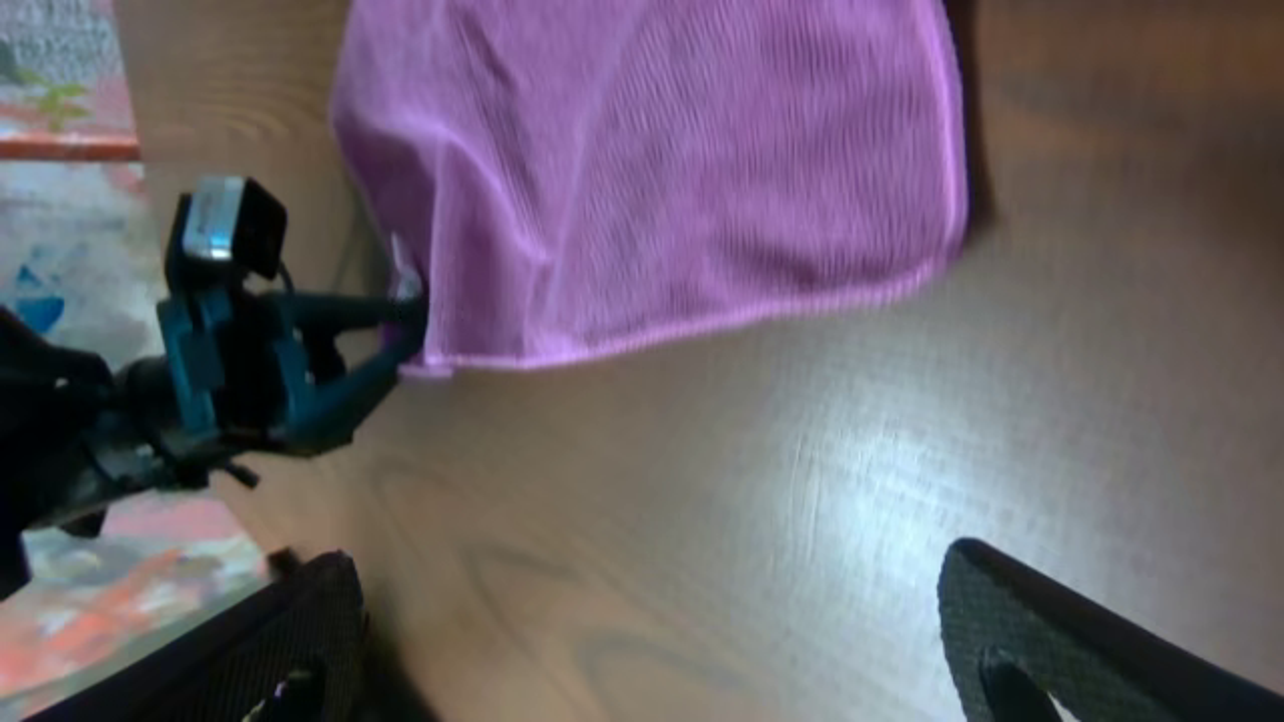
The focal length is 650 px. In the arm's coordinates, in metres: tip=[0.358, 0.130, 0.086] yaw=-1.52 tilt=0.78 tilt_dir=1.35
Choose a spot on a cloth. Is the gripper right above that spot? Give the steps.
Cloth: at (657, 169)
Where the gripper would land: (907, 431)
Error right in the picture ≈ -0.085 m
Error up in the picture ≈ 0.065 m
Picture right, in the arm's axes = (cos(yaw), sin(yaw)) = (cos(-1.52), sin(-1.52)) = (0.051, -0.999)
Picture up, in the arm's axes = (-sin(yaw), cos(yaw)) = (0.999, 0.051)
Move = error right × picture right + error up × picture up = -0.085 × (0.051, -0.999) + 0.065 × (0.999, 0.051) = (0.061, 0.088) m
Goal = tip + move = (0.358, 0.130) + (0.061, 0.088) = (0.419, 0.218) m
Distance to move = √(0.061² + 0.088²) = 0.107 m
Lined up (within 0.02 m)? 0.107 ≥ 0.02, so no
